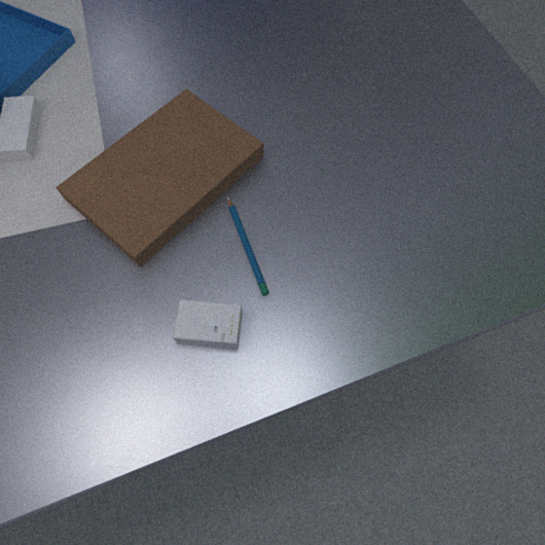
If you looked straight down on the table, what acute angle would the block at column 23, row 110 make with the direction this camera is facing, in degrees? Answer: 9
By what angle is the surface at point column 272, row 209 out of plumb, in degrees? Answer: 90
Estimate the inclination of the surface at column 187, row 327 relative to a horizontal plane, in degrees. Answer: 0
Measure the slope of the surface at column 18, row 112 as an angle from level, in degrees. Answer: 0
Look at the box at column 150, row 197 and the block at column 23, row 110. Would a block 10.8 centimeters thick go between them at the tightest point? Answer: No
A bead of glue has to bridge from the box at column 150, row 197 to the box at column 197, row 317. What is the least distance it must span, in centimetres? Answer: 5.8
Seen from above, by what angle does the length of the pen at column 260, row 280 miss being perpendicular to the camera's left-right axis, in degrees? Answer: 23
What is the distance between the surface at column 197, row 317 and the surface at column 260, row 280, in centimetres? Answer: 6.8
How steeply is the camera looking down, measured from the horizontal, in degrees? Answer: 66
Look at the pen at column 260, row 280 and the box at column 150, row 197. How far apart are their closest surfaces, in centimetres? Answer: 0.8
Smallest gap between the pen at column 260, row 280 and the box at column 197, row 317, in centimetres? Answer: 2.3
